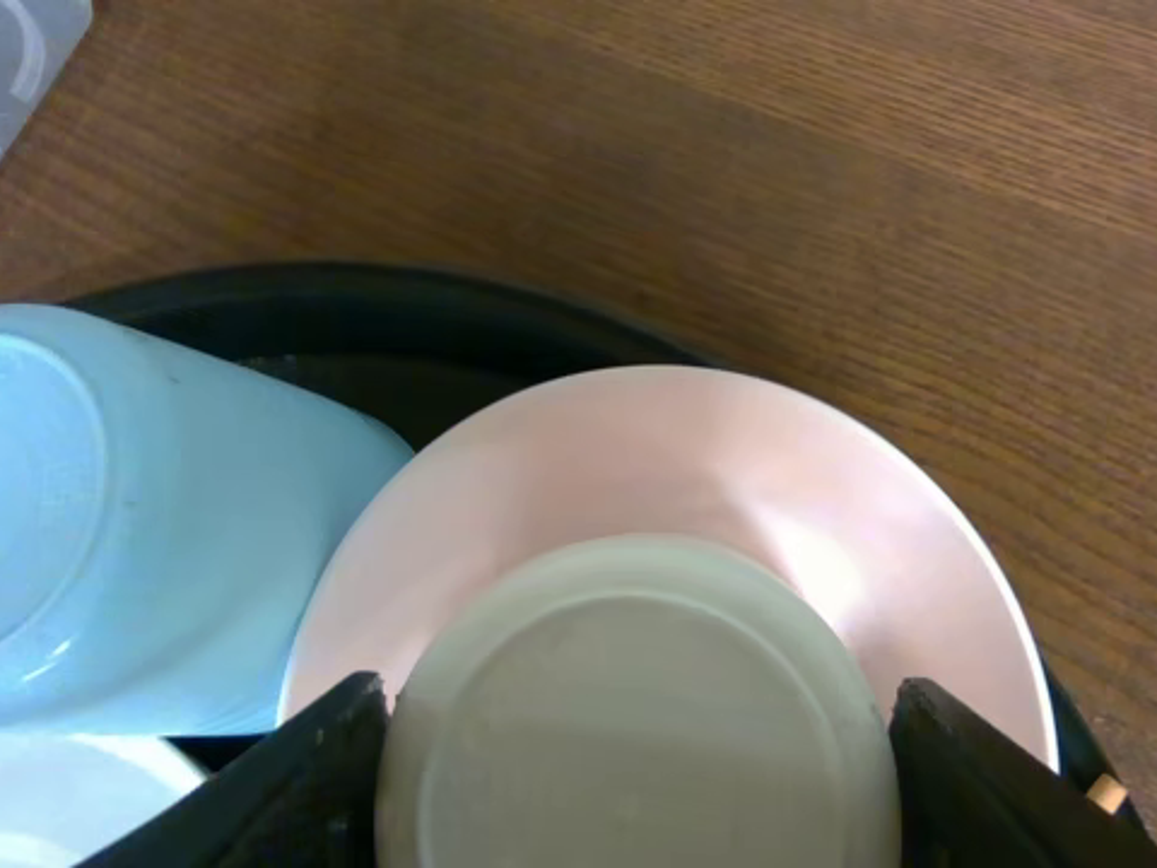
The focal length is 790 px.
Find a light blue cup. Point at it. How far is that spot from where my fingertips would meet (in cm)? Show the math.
Where the fingertips would meet: at (635, 718), depth: about 9.5 cm
Light blue cup: at (66, 505), depth: about 9.8 cm
Forward = object depth - fingertip depth = 9.8 - 9.5 = 0.3 cm
Right of the fingertips: about -7.2 cm
Down from the fingertips: about -2.5 cm
Total distance = sqrt(forward^2 + right^2 + down^2) = sqrt(0.3^2 + (-7.2)^2 + (-2.5)^2) = 7.6 cm
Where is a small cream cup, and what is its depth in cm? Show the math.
Location: (632, 710)
Edge pixels: (401, 701), (873, 701)
Size in the image = 873 - 401 = 472 px
True size: about 5.0 cm
Depth = focal length * true size / size in the image = 790 * 5.0 / 472 = 8.4 cm
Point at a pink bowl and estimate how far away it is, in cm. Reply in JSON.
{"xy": [762, 483], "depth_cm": 12.7}
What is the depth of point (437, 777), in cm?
8.1
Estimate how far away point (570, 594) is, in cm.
8.3
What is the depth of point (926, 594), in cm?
12.4
